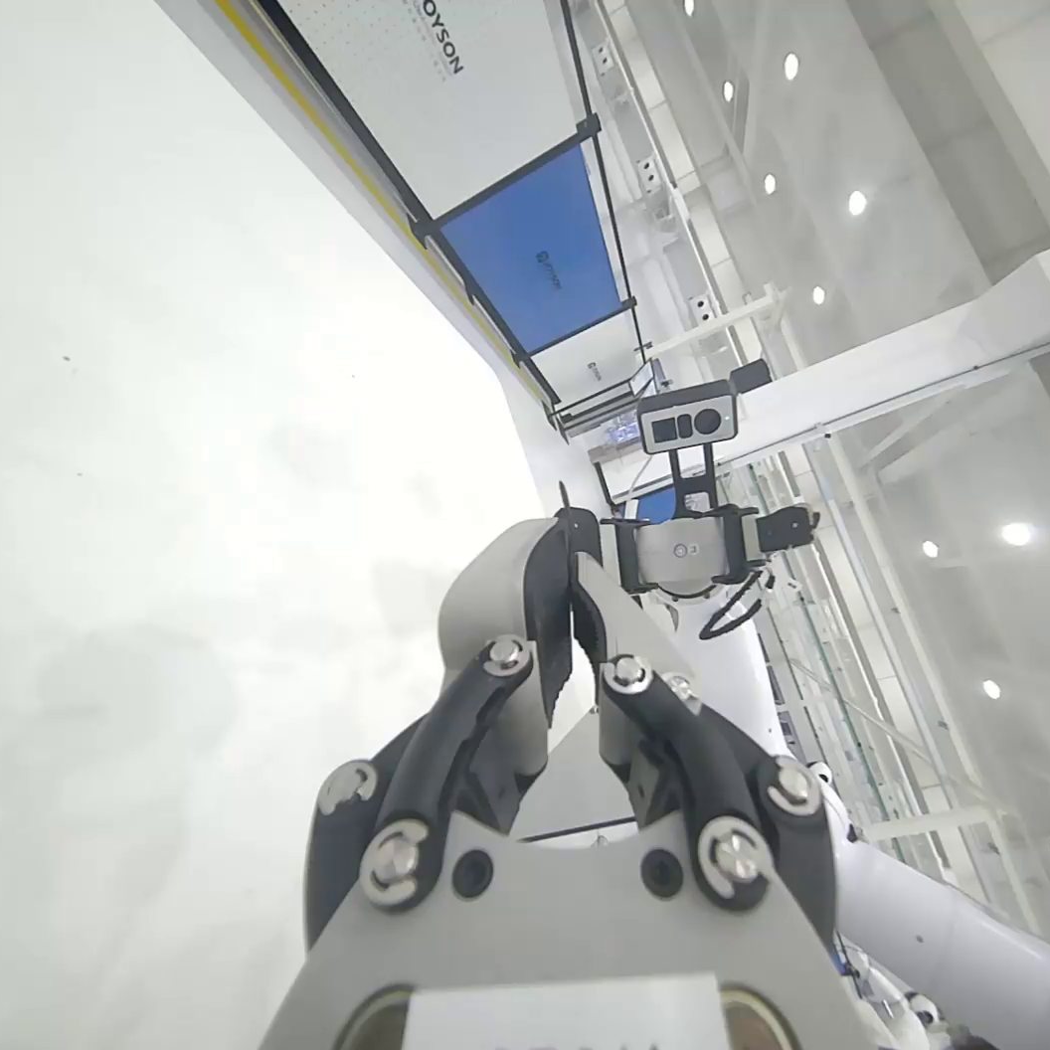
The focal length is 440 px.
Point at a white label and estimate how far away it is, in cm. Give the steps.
Position in the image: (634, 1011)
Opposite edges: (409, 1012), (721, 1012)
Size in the image = 721 − 409 = 312 px
Physical size ≈ 3.2 cm
Depth = focal length × physical size ÷ size in the image = 440 × 3.2 ÷ 312 = 4.5 cm
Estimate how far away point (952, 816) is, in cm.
389.2
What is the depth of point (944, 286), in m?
2.923
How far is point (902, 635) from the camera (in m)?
4.257
